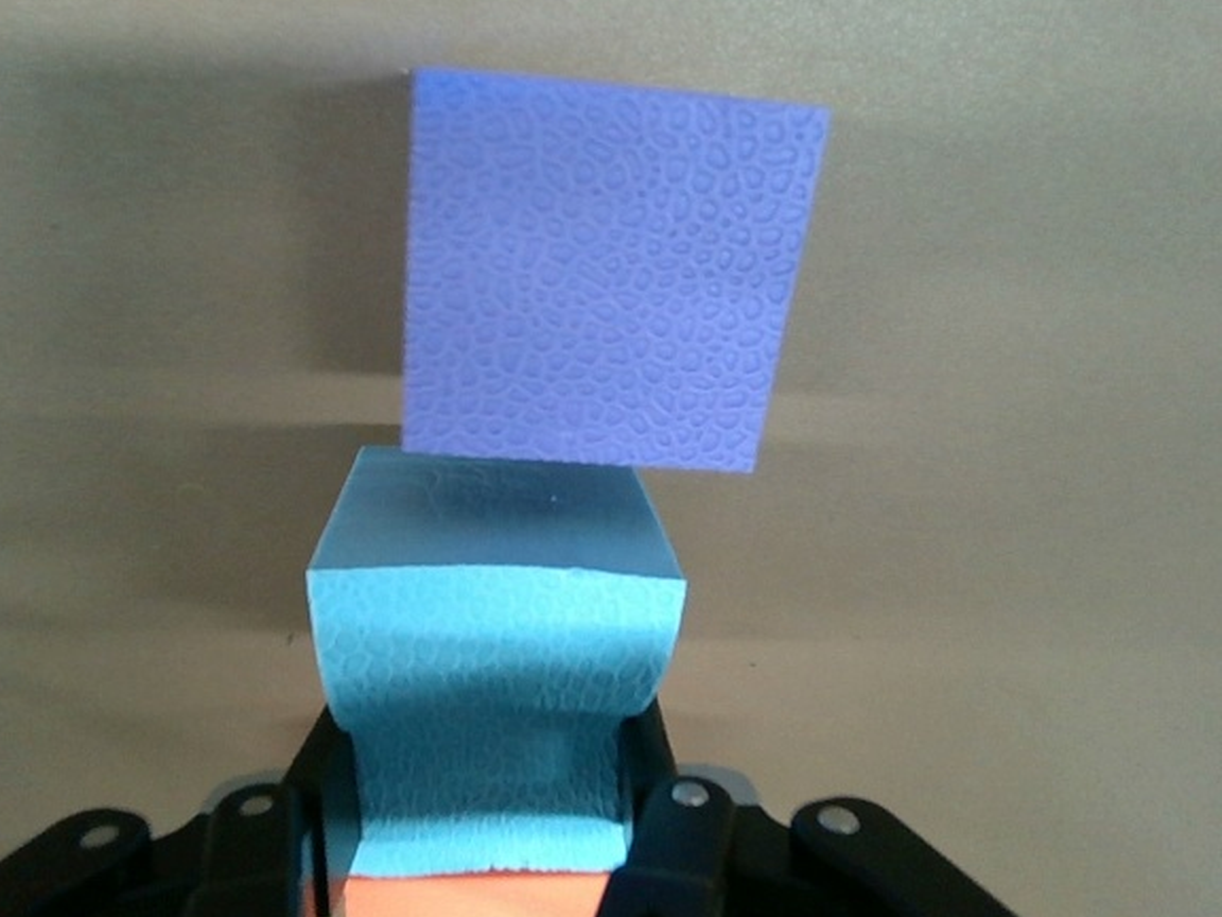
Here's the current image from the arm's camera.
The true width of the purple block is 58 mm.
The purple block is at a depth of 123 mm.
